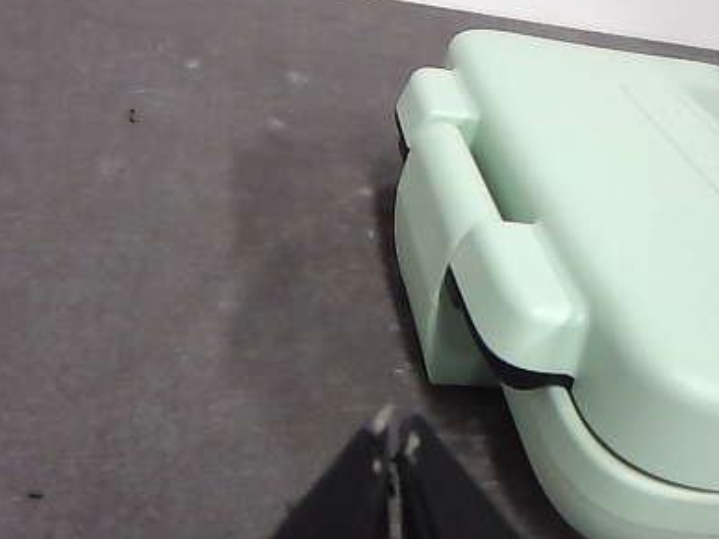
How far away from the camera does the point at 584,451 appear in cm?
22.5

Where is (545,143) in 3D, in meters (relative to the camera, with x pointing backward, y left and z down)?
(-0.302, -0.068, -0.046)

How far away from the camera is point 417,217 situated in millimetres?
319

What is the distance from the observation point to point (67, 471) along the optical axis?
0.26 metres

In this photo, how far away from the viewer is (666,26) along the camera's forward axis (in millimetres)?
757

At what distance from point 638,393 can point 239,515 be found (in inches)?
4.77

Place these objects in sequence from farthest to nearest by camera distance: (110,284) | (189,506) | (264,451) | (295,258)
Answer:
(295,258) → (110,284) → (264,451) → (189,506)

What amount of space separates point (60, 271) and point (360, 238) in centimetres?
13.1

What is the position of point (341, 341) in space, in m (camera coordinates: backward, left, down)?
(-0.327, 0.007, 0.028)

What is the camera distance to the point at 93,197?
377 mm

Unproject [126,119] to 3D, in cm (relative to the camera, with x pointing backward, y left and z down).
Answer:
(-44.2, 12.1, -7.8)

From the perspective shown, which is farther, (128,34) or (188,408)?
(128,34)

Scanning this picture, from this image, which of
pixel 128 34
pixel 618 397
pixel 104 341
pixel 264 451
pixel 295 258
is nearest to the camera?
pixel 618 397

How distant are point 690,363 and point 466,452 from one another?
102 millimetres

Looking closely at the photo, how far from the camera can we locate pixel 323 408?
0.30m

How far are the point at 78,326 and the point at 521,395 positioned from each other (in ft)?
0.52

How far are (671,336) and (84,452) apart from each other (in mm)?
175

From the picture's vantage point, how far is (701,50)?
29.65 inches

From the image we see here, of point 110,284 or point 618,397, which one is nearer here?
point 618,397

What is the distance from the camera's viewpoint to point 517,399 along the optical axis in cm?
26.1

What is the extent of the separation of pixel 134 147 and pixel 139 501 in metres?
0.22

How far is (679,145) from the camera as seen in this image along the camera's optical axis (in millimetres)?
320
